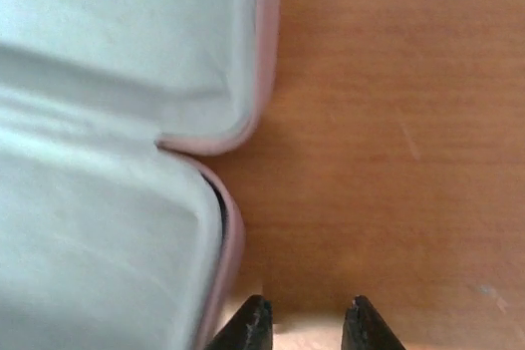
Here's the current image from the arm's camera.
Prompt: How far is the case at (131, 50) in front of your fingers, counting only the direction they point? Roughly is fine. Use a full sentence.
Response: Only counting the approach direction, the case is forward of the fingertip plane by 2 centimeters.

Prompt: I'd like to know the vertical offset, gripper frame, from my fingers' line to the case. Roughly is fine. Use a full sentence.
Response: To line the gripper up with the case in its own frame, it must move 6 centimeters up.

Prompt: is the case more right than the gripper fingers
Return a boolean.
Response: False

